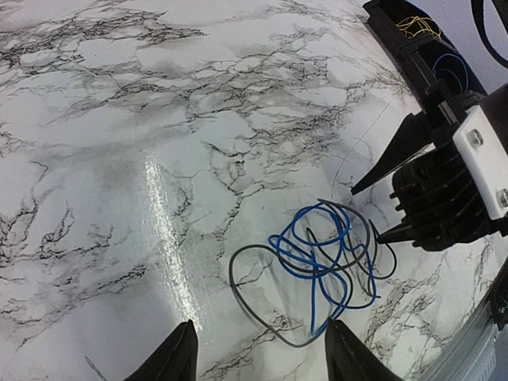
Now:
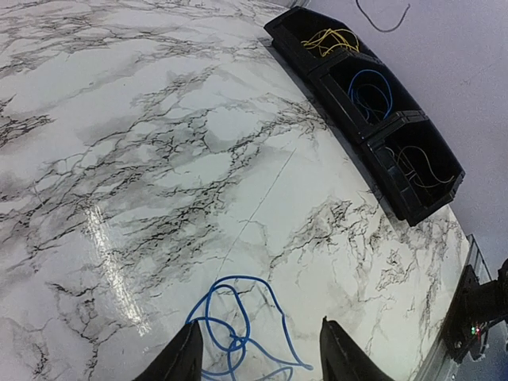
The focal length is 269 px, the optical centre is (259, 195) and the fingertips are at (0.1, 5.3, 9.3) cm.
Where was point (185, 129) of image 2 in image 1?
[312, 65]
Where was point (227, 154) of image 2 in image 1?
[343, 90]
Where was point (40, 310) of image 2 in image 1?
[192, 162]
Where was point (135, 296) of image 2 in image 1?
[277, 167]
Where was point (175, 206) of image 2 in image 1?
[309, 113]
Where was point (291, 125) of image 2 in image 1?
[386, 85]
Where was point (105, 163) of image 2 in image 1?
[255, 71]
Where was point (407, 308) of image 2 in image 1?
[466, 255]
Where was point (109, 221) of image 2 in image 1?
[260, 110]
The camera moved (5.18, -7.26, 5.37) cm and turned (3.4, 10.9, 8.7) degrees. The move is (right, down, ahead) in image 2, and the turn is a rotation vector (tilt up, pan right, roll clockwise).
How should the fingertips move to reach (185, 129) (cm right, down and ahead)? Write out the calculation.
Same point in image 1: (312, 65)
Lens distortion: too large to triangulate
Estimated depth: about 23.1 cm
Right of the camera: about -6.7 cm
Down from the camera: about -6.0 cm
From the fingertips = (right, down, depth) - fingertips = (-6.7, -6.0, 23.1) - (0.1, 5.3, 9.3) = (-6.8, -11.3, 13.8) cm
Between the fingers? no
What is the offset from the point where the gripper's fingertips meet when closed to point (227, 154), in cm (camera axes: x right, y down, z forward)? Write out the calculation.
Same point in image 1: (343, 90)
Lens distortion: too large to triangulate
Estimated depth: about 24.0 cm
Right of the camera = (x - centre x) * depth / focal length = (227 - 259) * 24.0 / 269 = -2.9 cm
Down from the camera = (y - centre y) * depth / focal length = (154 - 195) * 24.0 / 269 = -3.7 cm
From the fingertips = (right, down, depth) - fingertips = (-2.9, -3.7, 24.0) - (0.1, 5.3, 9.3) = (-3.0, -9.0, 14.7) cm
Between the fingers? no
